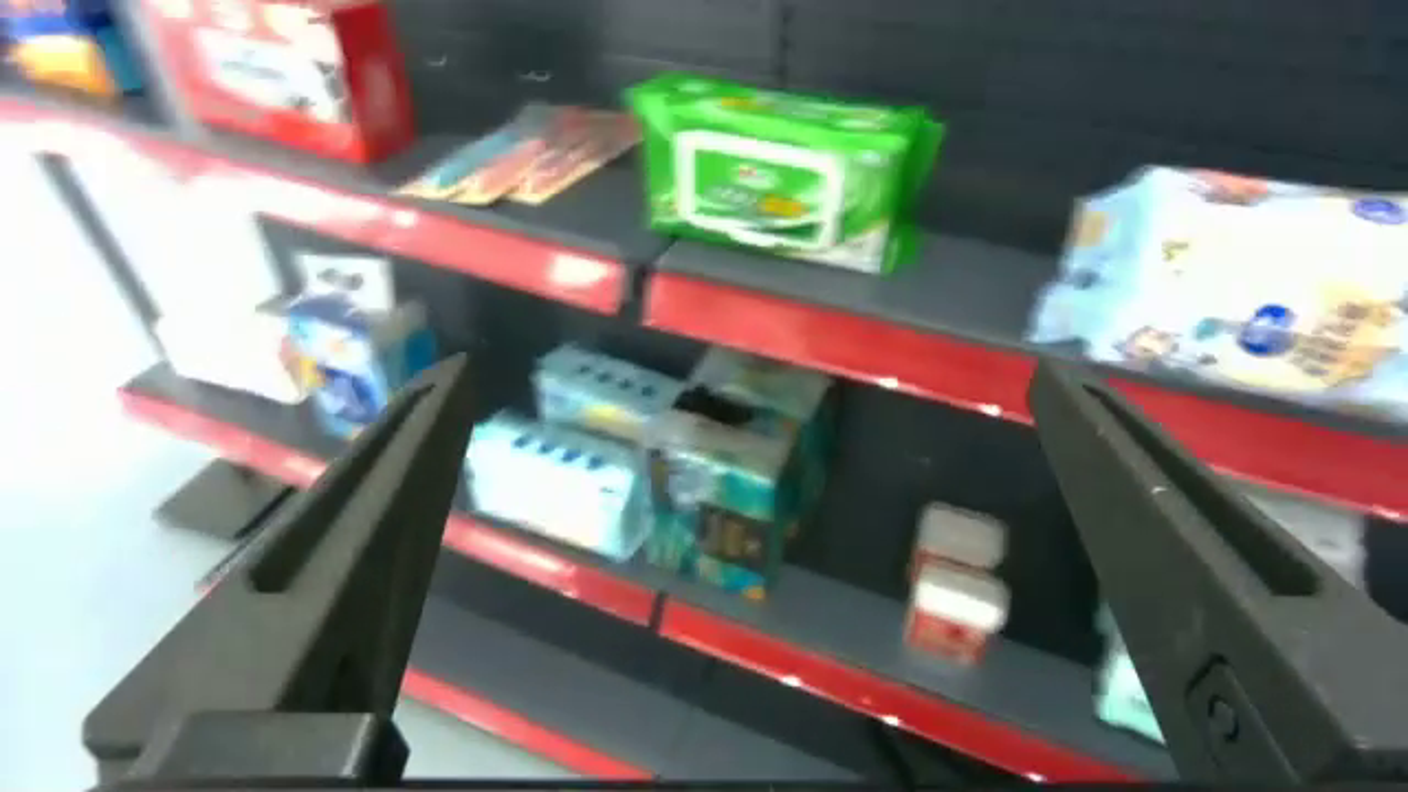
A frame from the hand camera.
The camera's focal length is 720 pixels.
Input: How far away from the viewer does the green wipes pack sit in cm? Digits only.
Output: 46.9
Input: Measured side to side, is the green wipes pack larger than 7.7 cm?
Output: Yes
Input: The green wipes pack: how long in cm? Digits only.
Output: 18.9
